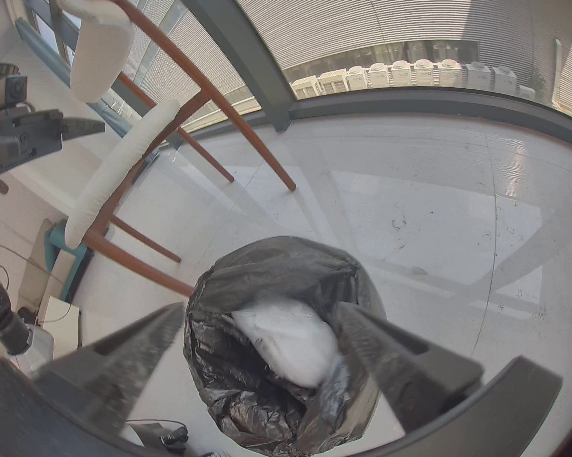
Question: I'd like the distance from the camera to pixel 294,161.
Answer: About 65.9 centimetres

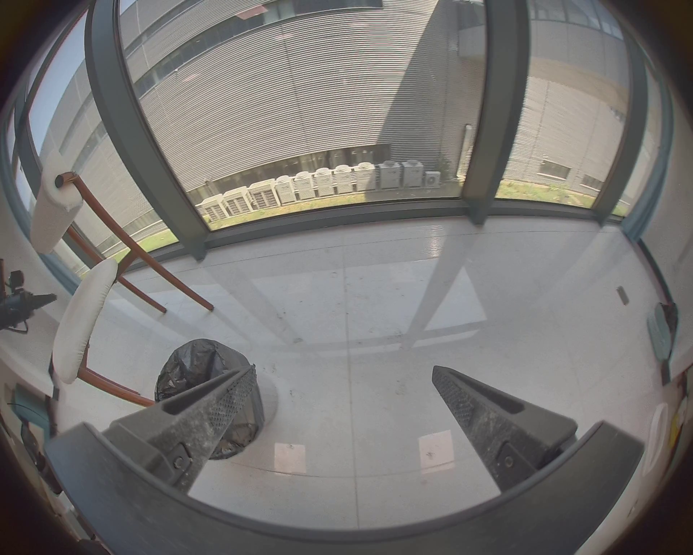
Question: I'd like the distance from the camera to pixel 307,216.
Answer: About 84.6 centimetres

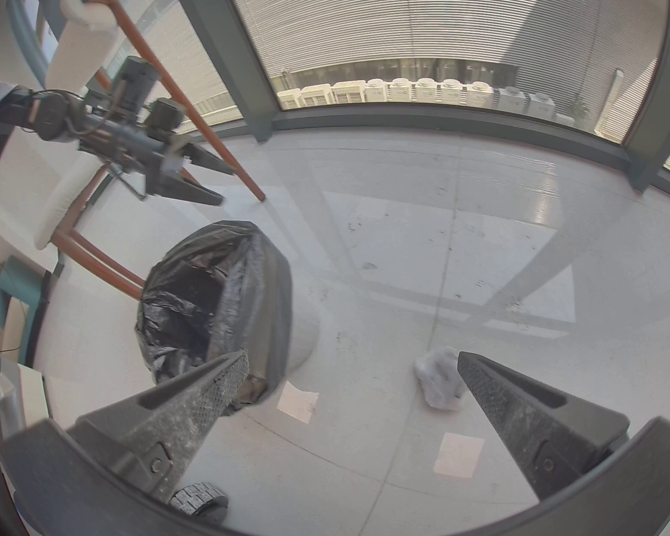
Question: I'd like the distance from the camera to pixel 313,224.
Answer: About 56.6 centimetres

